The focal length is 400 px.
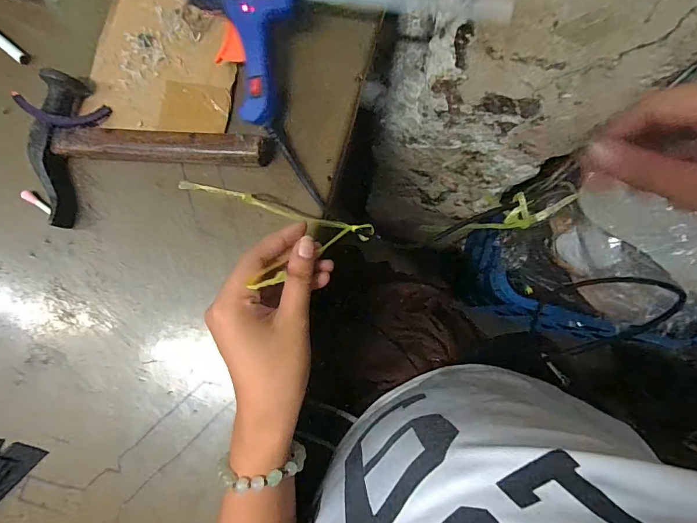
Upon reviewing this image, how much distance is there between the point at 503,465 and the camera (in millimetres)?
177

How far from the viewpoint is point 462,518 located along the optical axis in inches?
6.59

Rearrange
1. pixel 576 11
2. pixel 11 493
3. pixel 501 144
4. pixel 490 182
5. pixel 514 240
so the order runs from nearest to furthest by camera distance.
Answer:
pixel 576 11 → pixel 11 493 → pixel 501 144 → pixel 490 182 → pixel 514 240

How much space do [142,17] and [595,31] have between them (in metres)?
0.341

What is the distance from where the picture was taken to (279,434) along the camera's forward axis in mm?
239

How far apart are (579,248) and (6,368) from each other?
25.74 inches

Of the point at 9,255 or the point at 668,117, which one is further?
the point at 9,255

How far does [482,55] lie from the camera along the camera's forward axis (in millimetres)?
304

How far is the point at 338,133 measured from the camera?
0.326 metres

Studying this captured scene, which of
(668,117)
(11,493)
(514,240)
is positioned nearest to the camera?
(668,117)

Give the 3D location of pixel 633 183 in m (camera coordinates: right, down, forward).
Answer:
(0.151, -0.041, 0.220)

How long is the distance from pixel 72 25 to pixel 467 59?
1.100ft

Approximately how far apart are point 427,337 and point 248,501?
0.811 ft

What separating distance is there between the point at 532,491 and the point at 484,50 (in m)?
0.282

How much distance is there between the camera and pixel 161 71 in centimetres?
33.1

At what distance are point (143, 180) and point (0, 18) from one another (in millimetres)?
197

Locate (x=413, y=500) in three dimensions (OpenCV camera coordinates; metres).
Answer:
(0.031, 0.116, 0.190)

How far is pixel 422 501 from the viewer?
18.5 centimetres

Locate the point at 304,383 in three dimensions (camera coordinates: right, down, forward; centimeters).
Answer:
(-2.8, 7.8, 24.8)

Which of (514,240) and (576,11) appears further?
(514,240)

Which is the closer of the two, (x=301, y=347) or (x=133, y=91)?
(x=301, y=347)

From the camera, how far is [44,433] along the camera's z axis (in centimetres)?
30.4

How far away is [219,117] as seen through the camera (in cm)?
32.5
